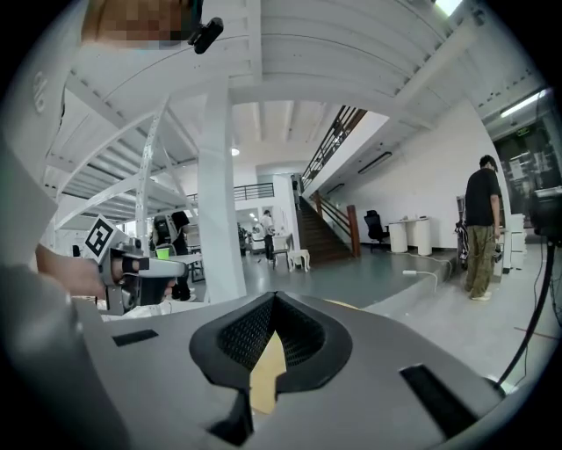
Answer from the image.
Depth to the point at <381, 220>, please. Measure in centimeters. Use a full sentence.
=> In camera coordinates, the point at <381, 220> has a depth of 344.2cm.
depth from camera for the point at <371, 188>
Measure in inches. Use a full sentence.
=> From the lens, the point at <371, 188> is about 143.3in away.
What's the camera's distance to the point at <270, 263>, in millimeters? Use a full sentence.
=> The point at <270, 263> lies at roughly 3795mm from the camera.
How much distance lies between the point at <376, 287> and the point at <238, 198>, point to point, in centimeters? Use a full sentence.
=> Between the point at <376, 287> and the point at <238, 198>, the distance is 670.4cm.
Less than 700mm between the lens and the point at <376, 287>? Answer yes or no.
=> no
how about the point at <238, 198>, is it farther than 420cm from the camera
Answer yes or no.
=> yes
